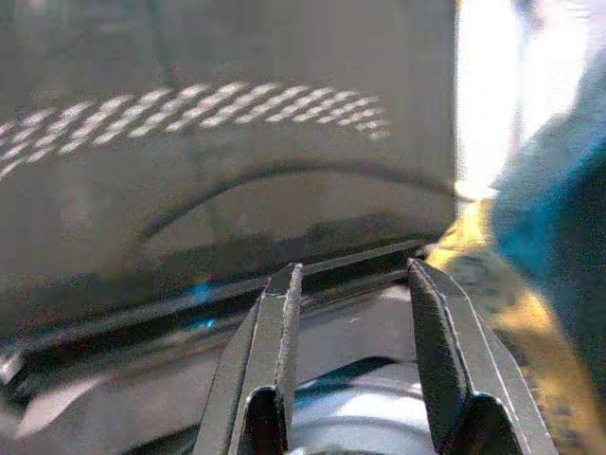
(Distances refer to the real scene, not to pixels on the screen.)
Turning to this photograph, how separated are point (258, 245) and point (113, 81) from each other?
0.152 metres

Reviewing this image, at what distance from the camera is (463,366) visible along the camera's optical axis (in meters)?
0.072

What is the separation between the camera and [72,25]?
0.712ft

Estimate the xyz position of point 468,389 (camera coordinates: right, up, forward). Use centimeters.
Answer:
(2.9, -3.0, 7.0)

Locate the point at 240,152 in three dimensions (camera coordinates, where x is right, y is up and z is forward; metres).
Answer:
(-0.047, 0.054, 0.282)

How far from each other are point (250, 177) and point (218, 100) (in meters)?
0.060

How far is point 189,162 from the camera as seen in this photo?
27.0 centimetres

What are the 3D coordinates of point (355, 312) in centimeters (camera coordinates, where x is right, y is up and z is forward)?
(4.4, -7.6, 34.0)

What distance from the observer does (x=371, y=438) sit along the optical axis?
0.406m

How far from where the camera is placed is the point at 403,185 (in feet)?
1.145

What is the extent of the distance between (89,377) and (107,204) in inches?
4.56

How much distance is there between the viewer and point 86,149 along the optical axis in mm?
240

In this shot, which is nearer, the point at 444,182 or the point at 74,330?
the point at 74,330

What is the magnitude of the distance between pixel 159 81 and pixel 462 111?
258 mm

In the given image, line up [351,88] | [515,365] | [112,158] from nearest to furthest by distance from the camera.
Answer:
[515,365], [112,158], [351,88]

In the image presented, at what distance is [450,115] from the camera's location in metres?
0.344

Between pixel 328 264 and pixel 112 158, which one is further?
pixel 328 264

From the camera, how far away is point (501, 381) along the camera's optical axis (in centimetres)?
6.7

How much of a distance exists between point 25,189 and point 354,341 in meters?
0.279

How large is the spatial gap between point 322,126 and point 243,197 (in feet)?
0.271

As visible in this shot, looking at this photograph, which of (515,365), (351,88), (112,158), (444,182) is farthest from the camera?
(444,182)

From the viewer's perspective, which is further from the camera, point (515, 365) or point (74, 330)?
point (74, 330)

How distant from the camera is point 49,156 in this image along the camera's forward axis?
23.2cm
